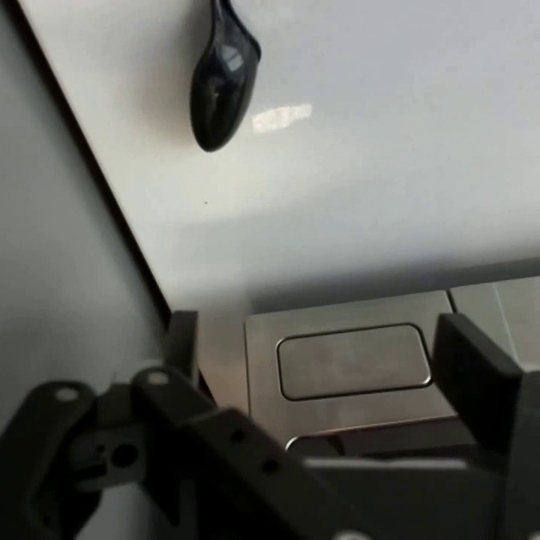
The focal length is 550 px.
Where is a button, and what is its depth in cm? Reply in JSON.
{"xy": [354, 361], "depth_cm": 24.8}
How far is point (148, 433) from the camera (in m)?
0.12
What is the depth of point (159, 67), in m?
0.20
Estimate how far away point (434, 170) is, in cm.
23.5
